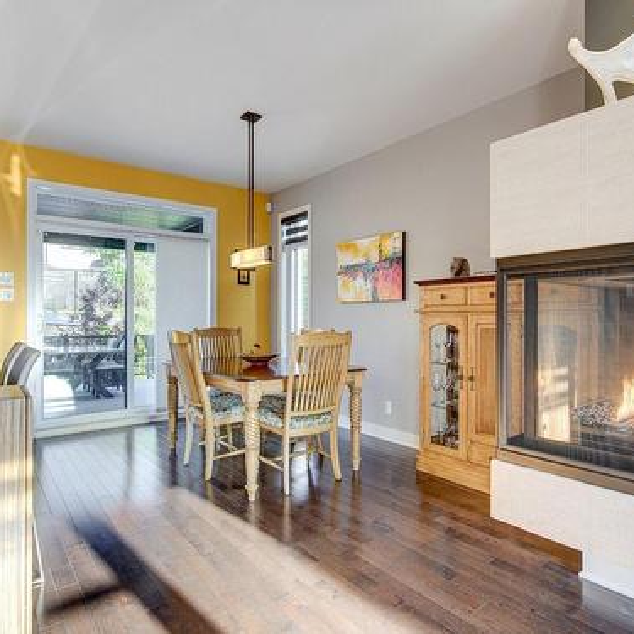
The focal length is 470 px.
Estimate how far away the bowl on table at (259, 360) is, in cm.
373.0
